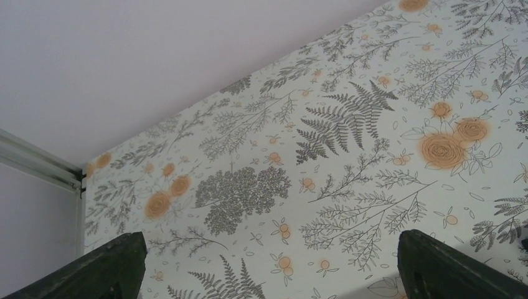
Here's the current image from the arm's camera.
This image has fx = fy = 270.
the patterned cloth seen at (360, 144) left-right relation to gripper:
right
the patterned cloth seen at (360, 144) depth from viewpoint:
13 inches
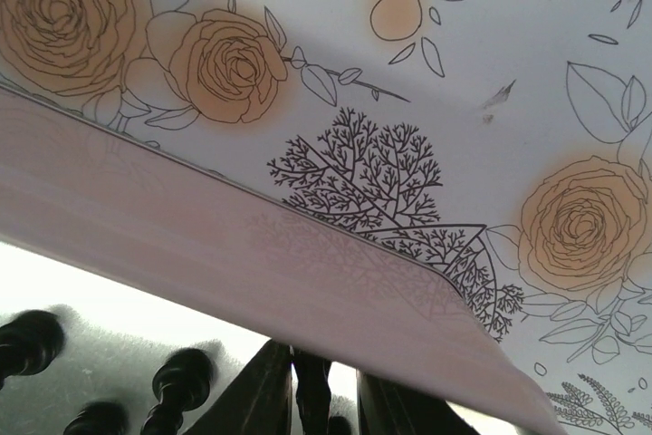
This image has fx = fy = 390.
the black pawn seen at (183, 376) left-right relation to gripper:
left
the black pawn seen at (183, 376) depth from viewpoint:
4 inches
